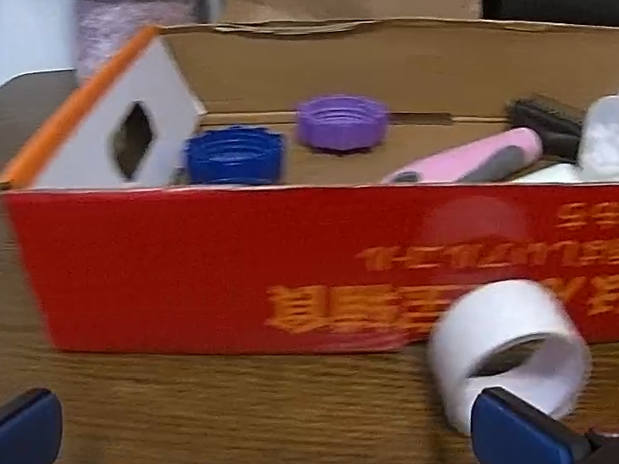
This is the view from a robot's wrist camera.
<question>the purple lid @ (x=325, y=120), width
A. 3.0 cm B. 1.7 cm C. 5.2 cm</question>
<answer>C</answer>
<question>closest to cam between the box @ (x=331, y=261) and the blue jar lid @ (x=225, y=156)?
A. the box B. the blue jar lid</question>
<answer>A</answer>
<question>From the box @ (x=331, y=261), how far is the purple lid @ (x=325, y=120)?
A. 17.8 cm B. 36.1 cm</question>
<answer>A</answer>
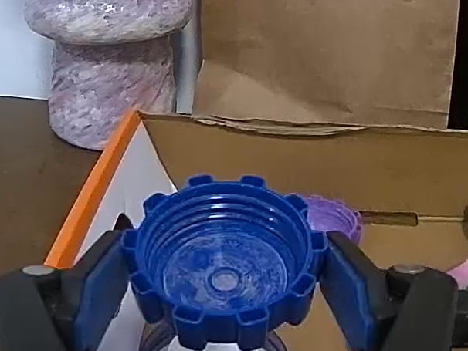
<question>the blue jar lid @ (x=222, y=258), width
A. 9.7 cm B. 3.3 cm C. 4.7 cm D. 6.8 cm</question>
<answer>C</answer>
